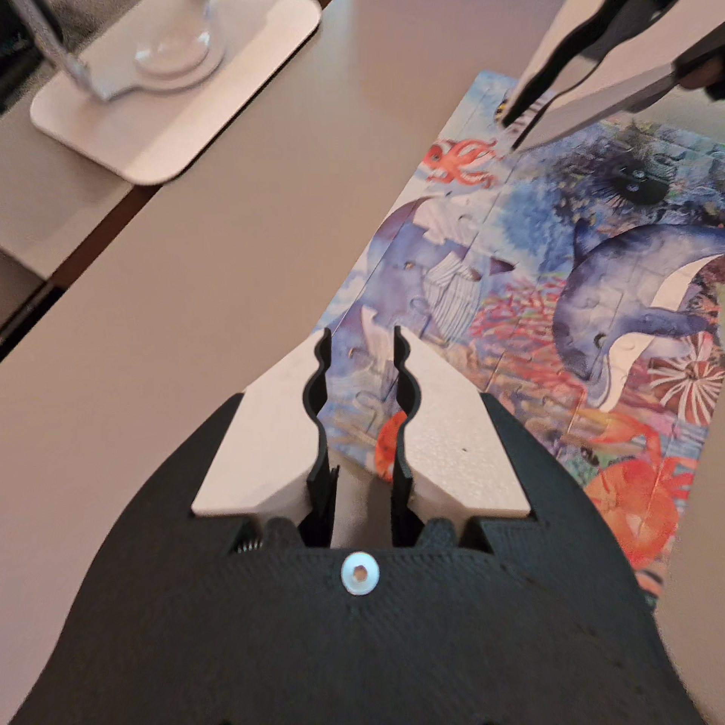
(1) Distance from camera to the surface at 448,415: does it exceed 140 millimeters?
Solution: No
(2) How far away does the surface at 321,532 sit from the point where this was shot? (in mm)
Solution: The surface at 321,532 is at a depth of 161 millimeters.
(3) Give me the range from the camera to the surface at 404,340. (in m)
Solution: The camera is separated from the surface at 404,340 by 0.122 meters.
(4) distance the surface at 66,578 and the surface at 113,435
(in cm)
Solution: The estimated distance from the surface at 113,435 to the surface at 66,578 is 7.5 centimeters.
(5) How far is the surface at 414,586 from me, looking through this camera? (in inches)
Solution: The depth of the surface at 414,586 is 1.9 inches.
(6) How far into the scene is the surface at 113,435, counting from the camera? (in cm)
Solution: The surface at 113,435 lies at roughly 18.2 centimeters from the camera.
